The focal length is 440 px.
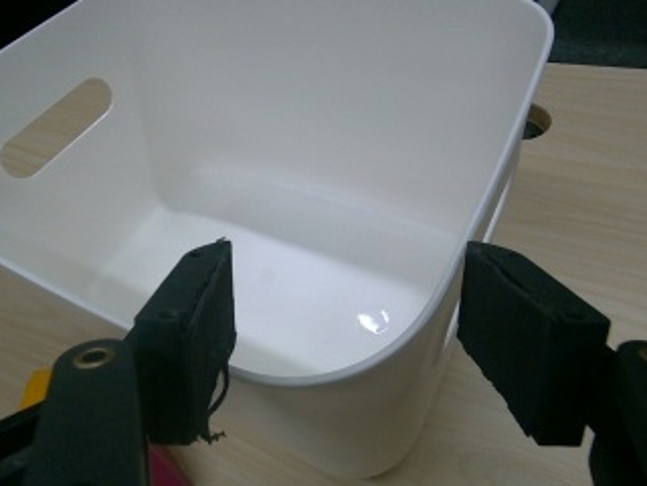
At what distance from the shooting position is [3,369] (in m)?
0.280

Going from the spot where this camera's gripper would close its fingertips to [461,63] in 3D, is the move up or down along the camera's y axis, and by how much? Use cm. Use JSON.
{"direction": "up", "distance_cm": 9.5}

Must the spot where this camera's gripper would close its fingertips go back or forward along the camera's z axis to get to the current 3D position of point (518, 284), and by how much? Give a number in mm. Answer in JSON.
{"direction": "back", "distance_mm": 34}

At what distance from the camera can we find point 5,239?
9.28 inches

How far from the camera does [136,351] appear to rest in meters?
0.067

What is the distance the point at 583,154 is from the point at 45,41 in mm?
351

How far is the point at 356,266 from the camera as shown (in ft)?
0.895

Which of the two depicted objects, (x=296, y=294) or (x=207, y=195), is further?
(x=207, y=195)

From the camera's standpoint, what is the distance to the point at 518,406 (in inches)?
3.03

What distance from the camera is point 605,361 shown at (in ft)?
0.227

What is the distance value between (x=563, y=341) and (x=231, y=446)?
0.666ft

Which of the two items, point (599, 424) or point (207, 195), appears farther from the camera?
point (207, 195)

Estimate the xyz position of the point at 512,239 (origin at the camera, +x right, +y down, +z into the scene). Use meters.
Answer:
(0.119, -0.002, 0.280)

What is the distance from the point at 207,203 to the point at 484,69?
202mm

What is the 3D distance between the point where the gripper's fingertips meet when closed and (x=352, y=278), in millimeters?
157

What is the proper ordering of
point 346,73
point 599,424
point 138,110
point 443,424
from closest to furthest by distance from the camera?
point 599,424
point 443,424
point 346,73
point 138,110

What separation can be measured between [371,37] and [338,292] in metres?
0.142

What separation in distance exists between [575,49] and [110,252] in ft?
5.609

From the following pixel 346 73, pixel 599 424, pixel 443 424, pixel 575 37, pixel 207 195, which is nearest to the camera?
pixel 599 424

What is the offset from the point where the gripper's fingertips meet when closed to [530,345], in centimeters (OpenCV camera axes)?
(2.9, 1.0, -3.9)

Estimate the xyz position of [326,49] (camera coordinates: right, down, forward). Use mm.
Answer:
(2, -108, 245)

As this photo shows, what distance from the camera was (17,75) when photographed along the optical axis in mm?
233

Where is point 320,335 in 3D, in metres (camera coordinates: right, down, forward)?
(-0.002, 0.052, 0.249)

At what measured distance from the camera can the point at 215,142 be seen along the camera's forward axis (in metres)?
0.322

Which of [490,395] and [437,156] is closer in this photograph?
[490,395]

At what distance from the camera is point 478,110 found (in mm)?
225

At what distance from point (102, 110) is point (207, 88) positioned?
231 mm
